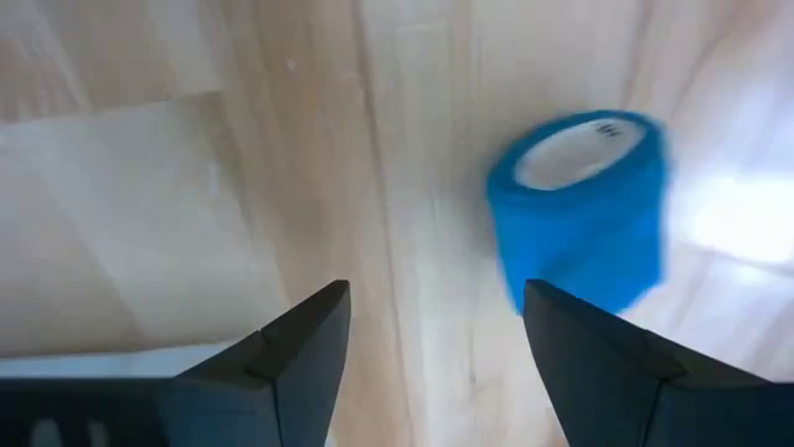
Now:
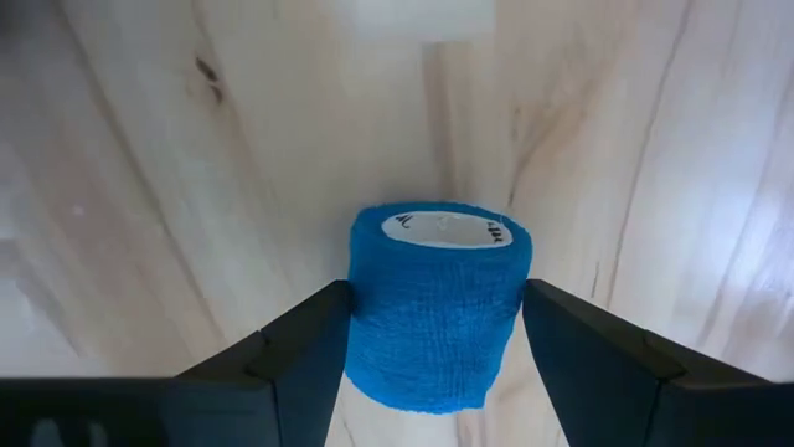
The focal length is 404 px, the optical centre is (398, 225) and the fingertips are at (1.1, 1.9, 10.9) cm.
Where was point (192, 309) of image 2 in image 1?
[373, 218]
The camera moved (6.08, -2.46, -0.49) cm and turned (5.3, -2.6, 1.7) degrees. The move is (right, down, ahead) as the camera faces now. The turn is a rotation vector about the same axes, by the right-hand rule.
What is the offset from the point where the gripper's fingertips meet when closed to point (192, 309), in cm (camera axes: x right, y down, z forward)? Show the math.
Match in image 1: (373, 218)
Lens distortion: small
Without the rotation = (373, 218) rotated by (-5.3, 2.6, -1.7) degrees = (392, 256)
Disparity in x = 392 − 192 = 200 px
Pixels from centre = 392 − 398 = -6 px
Depth = (focal length × move right − pixels from centre × move ahead) / disparity = (404 × 6.08 − (-6) × (-0.49)) / 200 = (2456.32 − 2.94) / 200 = 2453.38 / 200 = 12.3 cm
Right of the camera = (x − centre x) × depth / focal length = (192 − 398) × 12.3 / 404 = -6.3 cm
Down from the camera = (y − centre y) × depth / focal length = (309 − 225) × 12.3 / 404 = 2.6 cm
Offset = (right, down, depth) − fingertips = (-6.3, 2.6, 12.3) − (1.1, 1.9, 10.9) = (-7.4, 0.7, 1.4) cm
If I closed now, would that point be between the fingertips? no
